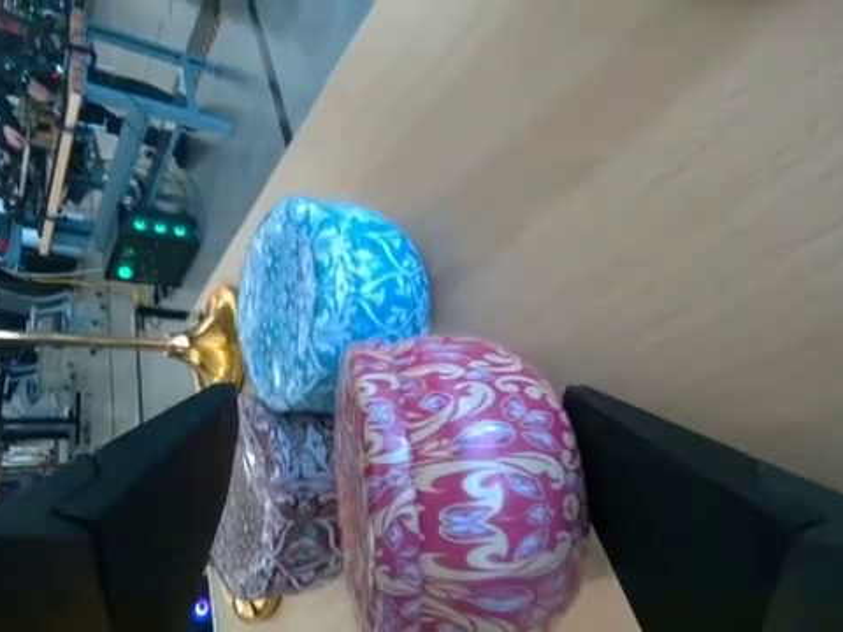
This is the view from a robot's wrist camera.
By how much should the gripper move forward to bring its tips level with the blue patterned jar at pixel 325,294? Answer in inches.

approx. 1.5 inches

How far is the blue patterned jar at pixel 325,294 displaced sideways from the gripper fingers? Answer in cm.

1.7 centimeters left

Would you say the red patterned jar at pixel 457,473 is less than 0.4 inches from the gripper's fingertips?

no

